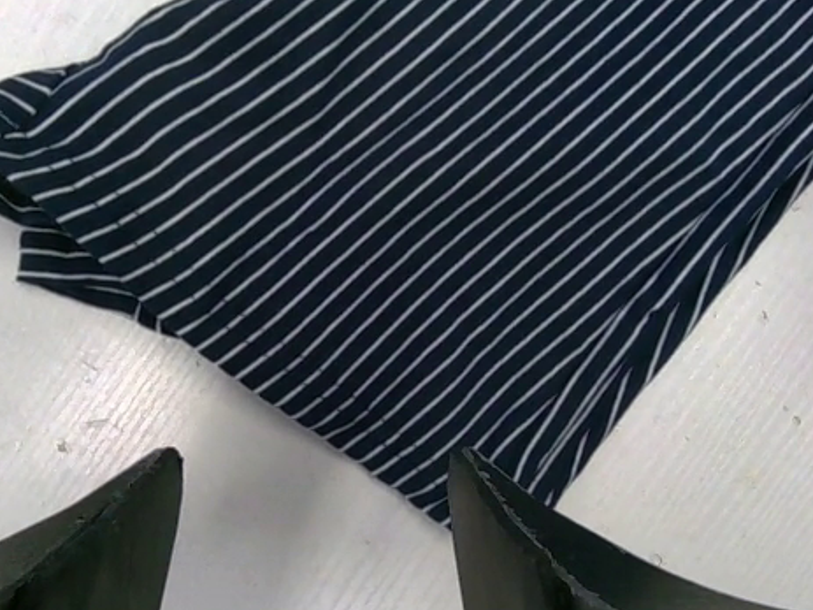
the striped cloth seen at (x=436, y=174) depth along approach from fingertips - 0.091 m
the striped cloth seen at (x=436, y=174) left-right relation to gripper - right
